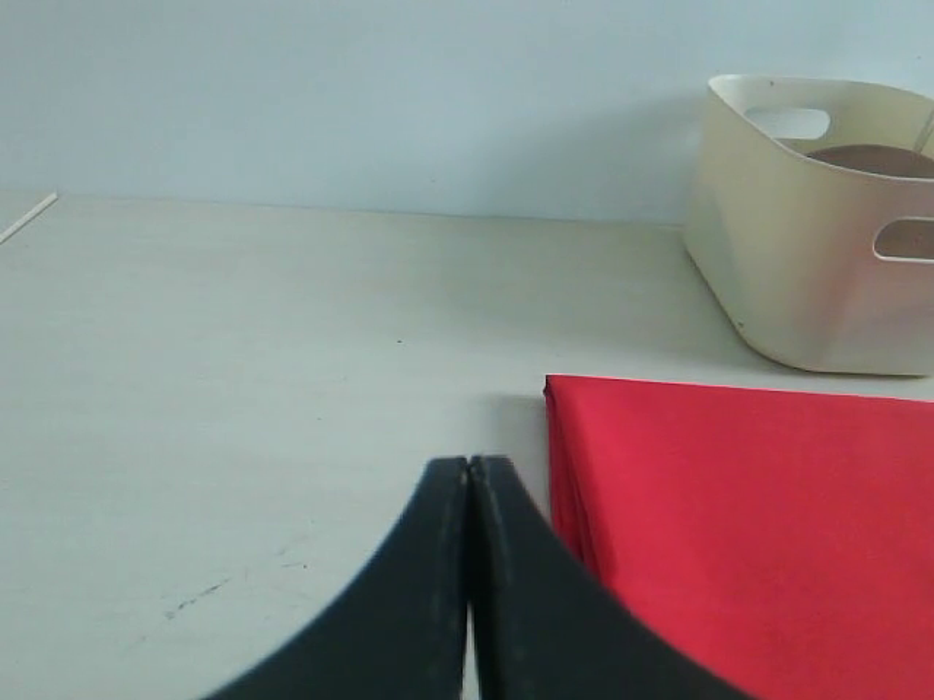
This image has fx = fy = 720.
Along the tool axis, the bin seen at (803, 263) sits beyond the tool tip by 33.1 centimetres.
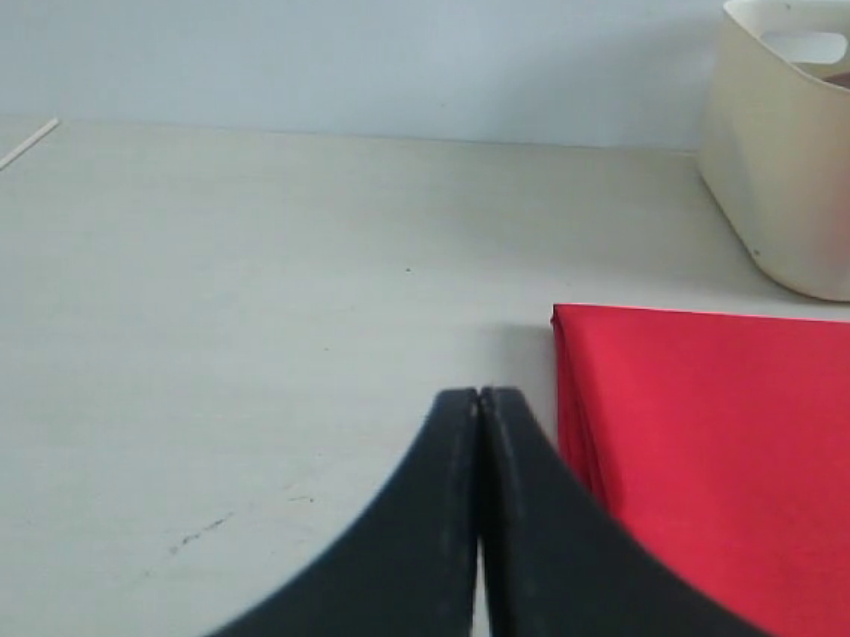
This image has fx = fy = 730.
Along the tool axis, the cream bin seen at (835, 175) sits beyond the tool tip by 32.3 centimetres.
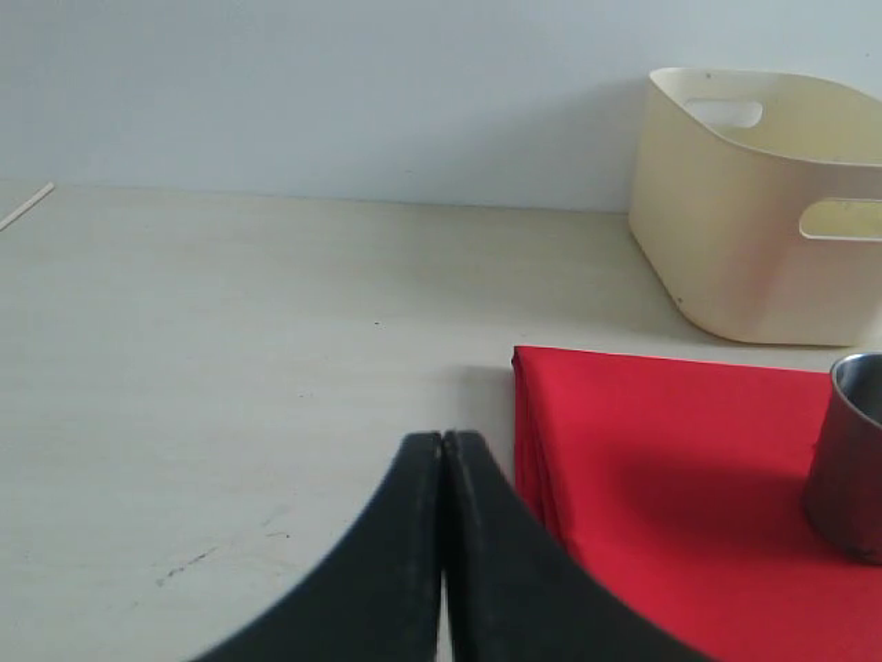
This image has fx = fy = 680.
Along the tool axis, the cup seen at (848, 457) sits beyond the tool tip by 15.7 centimetres.
